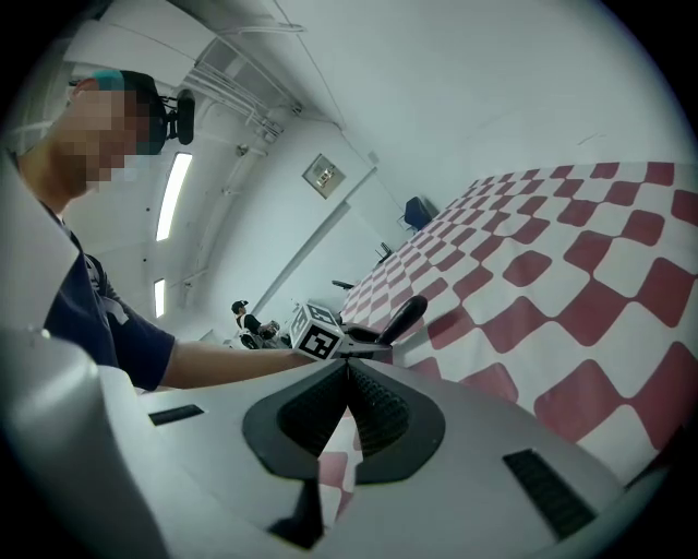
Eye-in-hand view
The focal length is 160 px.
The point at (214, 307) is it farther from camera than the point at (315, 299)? yes
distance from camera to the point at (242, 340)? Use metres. 2.13 m
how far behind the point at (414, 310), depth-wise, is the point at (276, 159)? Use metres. 1.93 m
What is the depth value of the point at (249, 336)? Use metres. 2.15 m
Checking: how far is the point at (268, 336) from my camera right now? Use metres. 2.28 m
